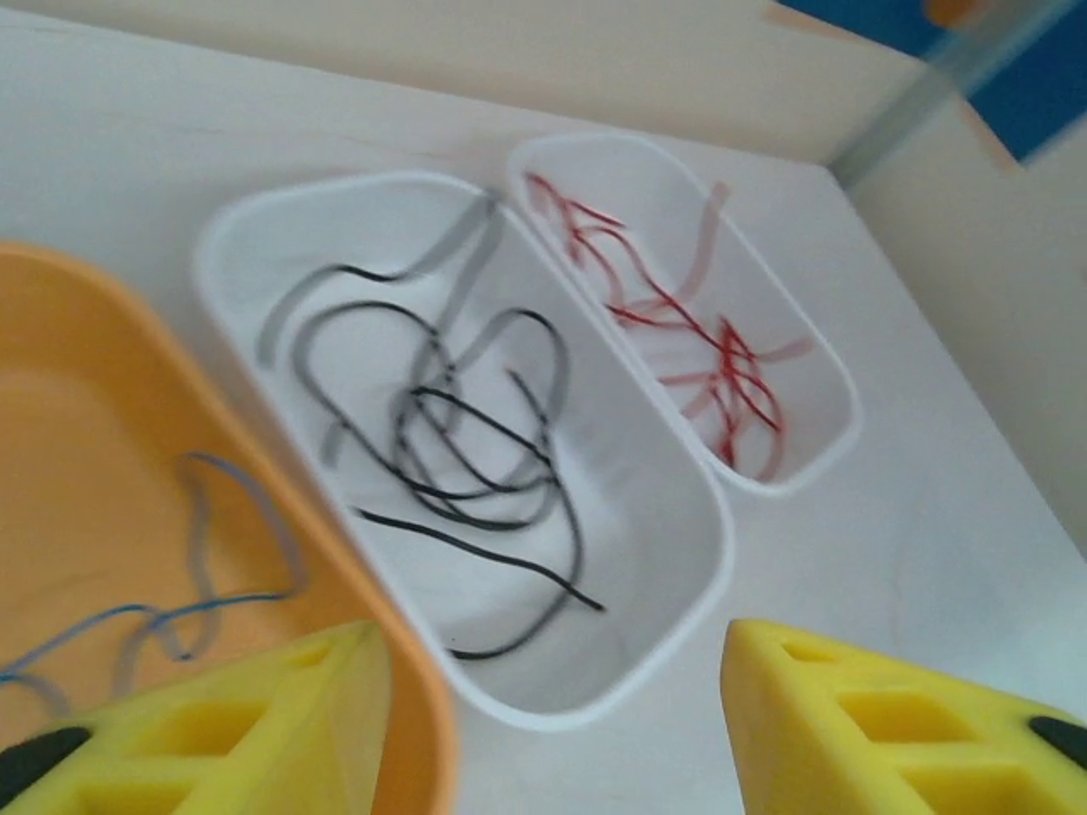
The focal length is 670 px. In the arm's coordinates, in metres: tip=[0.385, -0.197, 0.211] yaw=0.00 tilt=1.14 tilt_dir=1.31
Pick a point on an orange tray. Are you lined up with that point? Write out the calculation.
Orange tray: pixel (104, 398)
Going straight down, the gripper lands at: (298, 791)
Error right in the picture ≈ -0.101 m
Error up in the picture ≈ 0.125 m
Picture right, in the arm's axes = (cos(yaw), sin(yaw)) = (cos(0.00), sin(0.00)) = (1.000, 0.000)
Picture up, in the arm's axes = (-sin(yaw), cos(yaw)) = (0.000, 1.000)
Move = error right × picture right + error up × picture up = -0.101 × (1.000, 0.000) + 0.125 × (0.000, 1.000) = (-0.101, 0.125) m
Goal = tip + move = (0.385, -0.197) + (-0.101, 0.125) = (0.284, -0.072) m
Distance to move = √((-0.101)² + 0.125²) = 0.161 m
Lined up (within 0.02 m)? 0.161 ≥ 0.02, so no
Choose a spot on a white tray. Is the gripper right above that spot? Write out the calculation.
White tray: pixel (647, 496)
Going straight down, the gripper lands at: (298, 791)
Error right in the picture ≈ 0.140 m
Error up in the picture ≈ 0.134 m
Picture right, in the arm's axes = (cos(yaw), sin(yaw)) = (cos(0.00), sin(0.00)) = (1.000, 0.000)
Picture up, in the arm's axes = (-sin(yaw), cos(yaw)) = (0.000, 1.000)
Move = error right × picture right + error up × picture up = 0.140 × (1.000, 0.000) + 0.134 × (0.000, 1.000) = (0.140, 0.134) m
Goal = tip + move = (0.385, -0.197) + (0.140, 0.134) = (0.525, -0.063) m
Distance to move = √(0.140² + 0.134²) = 0.194 m
Lined up (within 0.02 m)? 0.194 ≥ 0.02, so no
